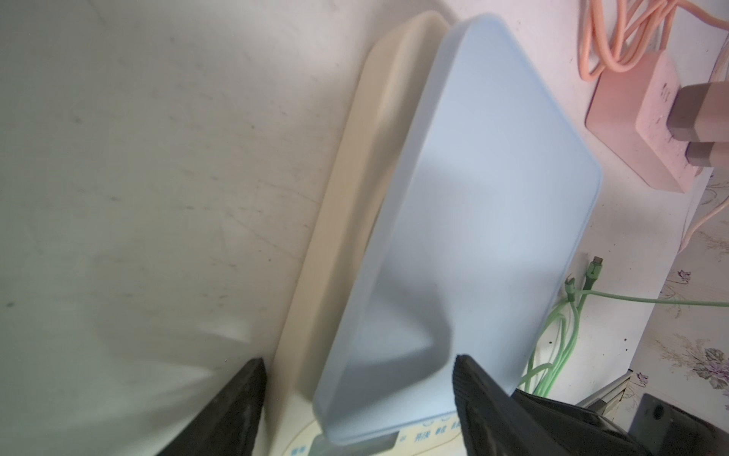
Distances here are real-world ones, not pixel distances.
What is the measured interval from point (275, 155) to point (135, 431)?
91 millimetres

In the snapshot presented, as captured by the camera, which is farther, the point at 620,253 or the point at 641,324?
the point at 641,324

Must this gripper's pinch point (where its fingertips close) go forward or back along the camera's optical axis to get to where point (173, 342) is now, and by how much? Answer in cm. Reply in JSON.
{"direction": "back", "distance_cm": 1.7}

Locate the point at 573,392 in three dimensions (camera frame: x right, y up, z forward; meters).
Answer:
(0.295, -0.218, 0.354)

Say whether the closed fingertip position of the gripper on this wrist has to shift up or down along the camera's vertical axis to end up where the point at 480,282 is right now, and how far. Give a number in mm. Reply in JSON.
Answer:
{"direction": "up", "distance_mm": 30}

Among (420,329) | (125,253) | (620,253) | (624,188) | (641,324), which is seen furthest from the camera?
(641,324)

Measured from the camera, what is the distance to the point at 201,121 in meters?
0.07

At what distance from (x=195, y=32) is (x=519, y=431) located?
11.9cm

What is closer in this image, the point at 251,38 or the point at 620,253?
the point at 251,38

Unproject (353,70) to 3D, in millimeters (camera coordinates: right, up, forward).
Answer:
(-2, 47, 83)

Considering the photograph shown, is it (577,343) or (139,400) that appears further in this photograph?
(577,343)

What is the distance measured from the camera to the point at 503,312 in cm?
11.3

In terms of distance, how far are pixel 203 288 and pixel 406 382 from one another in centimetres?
7.4

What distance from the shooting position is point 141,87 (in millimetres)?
60

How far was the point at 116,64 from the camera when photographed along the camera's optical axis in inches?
2.25

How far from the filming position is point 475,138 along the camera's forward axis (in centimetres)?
7.7

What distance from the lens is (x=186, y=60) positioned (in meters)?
0.06

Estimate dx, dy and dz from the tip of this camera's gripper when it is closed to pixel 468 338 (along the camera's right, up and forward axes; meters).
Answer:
(0.043, 0.008, 0.008)

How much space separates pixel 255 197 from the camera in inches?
3.10

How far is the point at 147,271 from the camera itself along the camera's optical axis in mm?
70

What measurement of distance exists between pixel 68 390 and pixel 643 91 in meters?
0.29

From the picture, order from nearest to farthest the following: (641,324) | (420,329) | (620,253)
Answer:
(420,329), (620,253), (641,324)

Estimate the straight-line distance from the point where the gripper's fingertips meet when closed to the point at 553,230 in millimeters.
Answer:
104

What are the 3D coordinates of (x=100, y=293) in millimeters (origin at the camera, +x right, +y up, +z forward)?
(-67, -17, 66)

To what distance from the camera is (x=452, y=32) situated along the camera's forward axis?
0.226 ft

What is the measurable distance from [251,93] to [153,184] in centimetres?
3.4

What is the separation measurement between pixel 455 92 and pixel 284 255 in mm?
70
